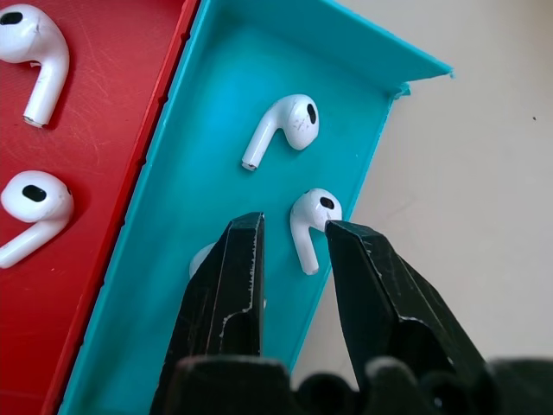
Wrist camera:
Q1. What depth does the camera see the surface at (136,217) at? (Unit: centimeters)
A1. 9.1 cm.

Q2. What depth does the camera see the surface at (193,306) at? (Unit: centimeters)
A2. 6.4 cm.

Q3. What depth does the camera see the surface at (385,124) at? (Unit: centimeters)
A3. 13.8 cm.

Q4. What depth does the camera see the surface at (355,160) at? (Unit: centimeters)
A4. 13.6 cm.

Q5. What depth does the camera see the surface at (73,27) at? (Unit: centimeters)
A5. 10.4 cm.

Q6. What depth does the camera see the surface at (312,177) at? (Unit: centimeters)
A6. 13.2 cm.

